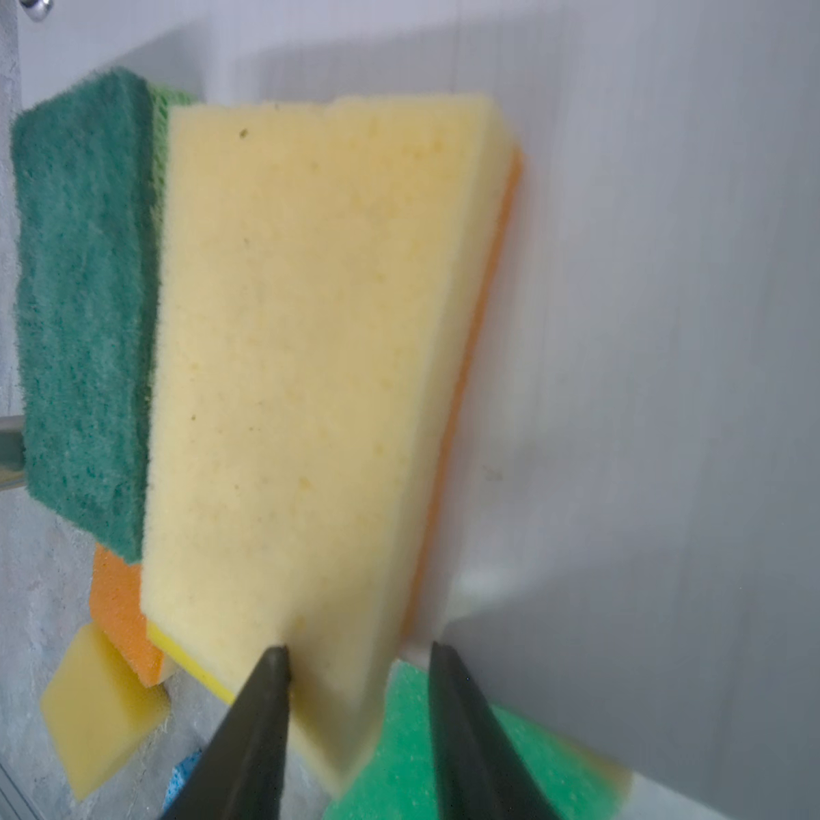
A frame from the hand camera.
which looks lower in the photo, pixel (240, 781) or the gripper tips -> pixel (240, 781)
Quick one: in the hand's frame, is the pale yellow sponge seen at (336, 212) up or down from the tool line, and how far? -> 3.2 in up
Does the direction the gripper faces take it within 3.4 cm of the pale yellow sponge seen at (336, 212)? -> no
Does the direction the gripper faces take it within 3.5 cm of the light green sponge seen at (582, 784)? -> no
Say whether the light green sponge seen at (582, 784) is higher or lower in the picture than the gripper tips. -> lower
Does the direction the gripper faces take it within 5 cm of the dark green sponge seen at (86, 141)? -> no
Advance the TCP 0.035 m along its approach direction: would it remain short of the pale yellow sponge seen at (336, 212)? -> no
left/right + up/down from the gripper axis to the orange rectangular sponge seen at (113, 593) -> 5.4 in left, then 4.6 in down
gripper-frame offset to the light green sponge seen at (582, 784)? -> 2.5 in right, then 2.3 in down, then 0.3 in forward
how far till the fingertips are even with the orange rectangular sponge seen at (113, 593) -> approximately 5.1 in
